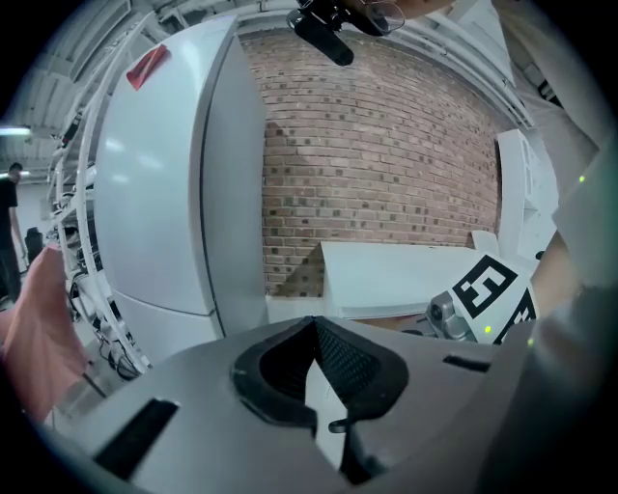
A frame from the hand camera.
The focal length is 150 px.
What's the z-distance of pixel (x=388, y=123) from the camera? -> roughly 0.697 m
which one is more distant pixel (x=266, y=236) or pixel (x=217, y=316) -> pixel (x=266, y=236)
Work out how far the brick wall at (x=385, y=154) is from the camera's viewpoint. -> roughly 0.753 m
